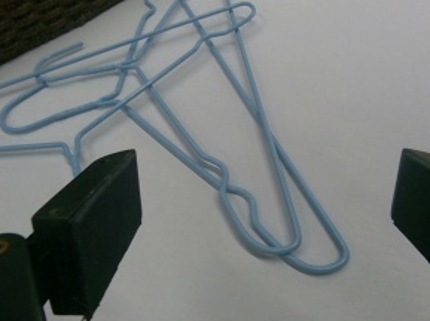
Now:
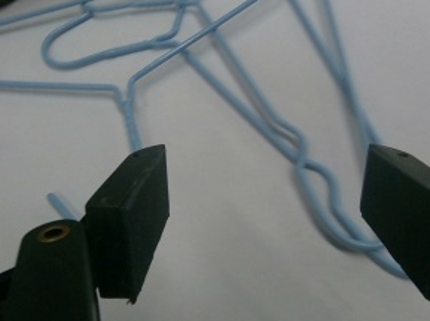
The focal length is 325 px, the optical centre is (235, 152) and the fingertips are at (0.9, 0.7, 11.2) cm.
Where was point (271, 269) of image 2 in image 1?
[200, 282]
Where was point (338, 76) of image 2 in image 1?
[254, 113]
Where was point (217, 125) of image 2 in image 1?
[153, 166]
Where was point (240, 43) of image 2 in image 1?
[173, 96]
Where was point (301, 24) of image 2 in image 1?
[224, 74]
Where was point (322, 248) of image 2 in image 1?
[243, 258]
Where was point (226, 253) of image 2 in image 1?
[162, 273]
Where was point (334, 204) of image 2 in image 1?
[253, 220]
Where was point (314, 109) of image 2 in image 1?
[235, 142]
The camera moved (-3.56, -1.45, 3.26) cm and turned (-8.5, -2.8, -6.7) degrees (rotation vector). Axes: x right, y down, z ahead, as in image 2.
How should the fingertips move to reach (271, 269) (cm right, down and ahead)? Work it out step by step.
In image 1: (200, 282)
Lens distortion: small
Without the rotation = (200, 282) rotated by (8.5, 2.8, 6.7) degrees = (206, 225)
Disparity in x = 206 - 271 = -65 px
Pixels from centre = 206 - 235 = -29 px
Depth = (focal length × move right - pixels from centre × move ahead) / disparity = (325 × (-3.56) - (-29) × 3.26) / (-65) = (-1157 - (-94.54)) / (-65) = -1062.46 / (-65) = 16.3 cm
Right of the camera = (x - centre x) × depth / focal length = (271 - 235) × 16.3 / 325 = 1.8 cm
Down from the camera = (y - centre y) × depth / focal length = (269 - 152) × 16.3 / 325 = 5.9 cm
From the fingertips = (right, down, depth) - fingertips = (1.8, 5.9, 16.3) - (0.9, 0.7, 11.2) = (0.9, 5.2, 5.1) cm
Is that point where the fingertips would close? no
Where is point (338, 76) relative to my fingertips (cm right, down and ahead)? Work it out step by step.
In image 1: (254, 113)
Lens distortion: small
Without the rotation = (254, 113) rotated by (8.5, 2.8, 6.7) degrees = (278, 66)
Disparity in x = 278 - 338 = -60 px
Pixels from centre = 278 - 235 = 43 px
Depth = (focal length × move right - pixels from centre × move ahead) / disparity = (325 × (-3.56) - 43 × 3.26) / (-60) = (-1157 - 140.18) / (-60) = -1297.18 / (-60) = 21.6 cm
Right of the camera = (x - centre x) × depth / focal length = (338 - 235) × 21.6 / 325 = 6.8 cm
Down from the camera = (y - centre y) × depth / focal length = (76 - 152) × 21.6 / 325 = -5.1 cm
From the fingertips = (right, down, depth) - fingertips = (6.8, -5.1, 21.6) - (0.9, 0.7, 11.2) = (5.9, -5.8, 10.4) cm
Is that point where the fingertips would close? no
